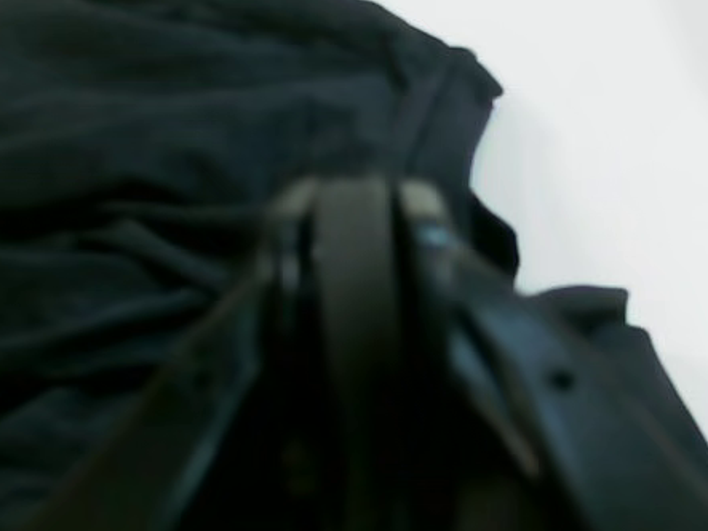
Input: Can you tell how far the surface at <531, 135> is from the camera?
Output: Maybe 286 mm.
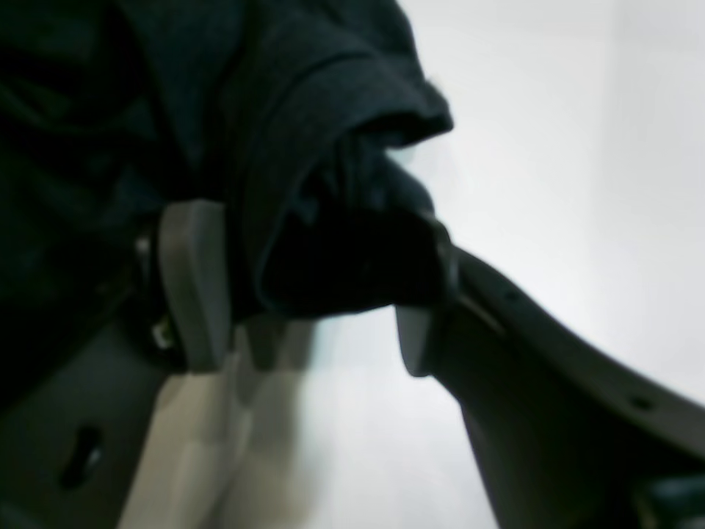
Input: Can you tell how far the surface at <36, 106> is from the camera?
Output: Maybe 104 mm.
